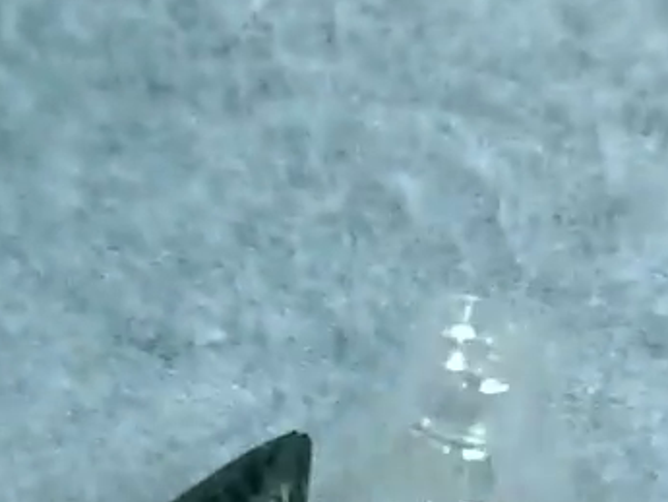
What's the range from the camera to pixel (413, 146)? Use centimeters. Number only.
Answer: 12.9
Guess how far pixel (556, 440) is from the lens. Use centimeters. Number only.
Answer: 14.4
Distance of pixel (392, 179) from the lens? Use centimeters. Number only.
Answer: 13.1
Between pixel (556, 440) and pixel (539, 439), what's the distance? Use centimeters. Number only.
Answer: 0.3
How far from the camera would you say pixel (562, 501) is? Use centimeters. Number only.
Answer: 14.8
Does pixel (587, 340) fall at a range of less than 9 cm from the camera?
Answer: Nope.
